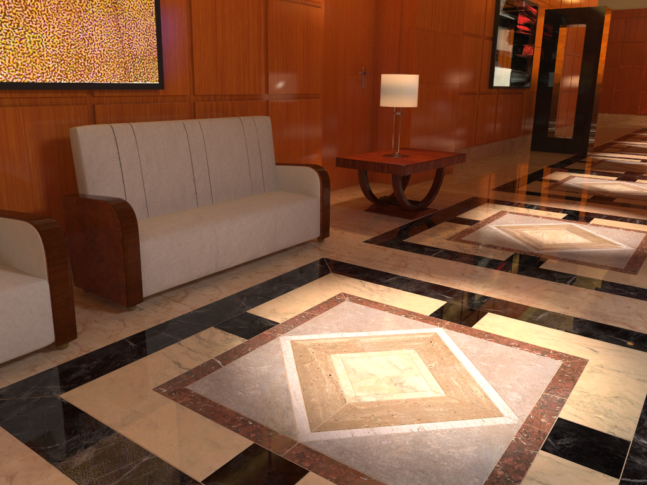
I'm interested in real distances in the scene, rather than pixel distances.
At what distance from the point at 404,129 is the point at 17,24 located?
174 inches

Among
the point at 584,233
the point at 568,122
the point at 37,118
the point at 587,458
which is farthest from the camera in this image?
the point at 568,122

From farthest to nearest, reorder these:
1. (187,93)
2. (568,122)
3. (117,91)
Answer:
(568,122), (187,93), (117,91)

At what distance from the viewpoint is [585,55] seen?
9.64 meters

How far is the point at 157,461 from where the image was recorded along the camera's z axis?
5.93 feet

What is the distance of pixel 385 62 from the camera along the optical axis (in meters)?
6.52

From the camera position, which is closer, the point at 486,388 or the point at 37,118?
the point at 486,388

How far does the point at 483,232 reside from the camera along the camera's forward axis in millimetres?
4654

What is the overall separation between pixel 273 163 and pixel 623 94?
62.7 ft

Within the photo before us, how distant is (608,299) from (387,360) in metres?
1.58

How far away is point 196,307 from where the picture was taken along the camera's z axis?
303cm

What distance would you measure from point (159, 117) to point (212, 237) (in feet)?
3.45

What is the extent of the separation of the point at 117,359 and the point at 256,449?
0.91 m

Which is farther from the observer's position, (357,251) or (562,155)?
(562,155)

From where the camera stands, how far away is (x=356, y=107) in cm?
644

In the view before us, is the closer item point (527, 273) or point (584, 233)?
point (527, 273)

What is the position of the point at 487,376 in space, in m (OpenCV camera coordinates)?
(0.69, 0.66, 2.36)

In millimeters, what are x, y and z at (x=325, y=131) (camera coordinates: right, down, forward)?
(17, -953, 6027)

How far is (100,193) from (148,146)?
1.41 ft

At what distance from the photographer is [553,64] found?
997cm

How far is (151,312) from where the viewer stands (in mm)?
2959

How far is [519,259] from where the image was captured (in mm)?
3962

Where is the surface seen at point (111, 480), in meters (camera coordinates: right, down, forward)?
(-0.65, 0.80, 1.72)
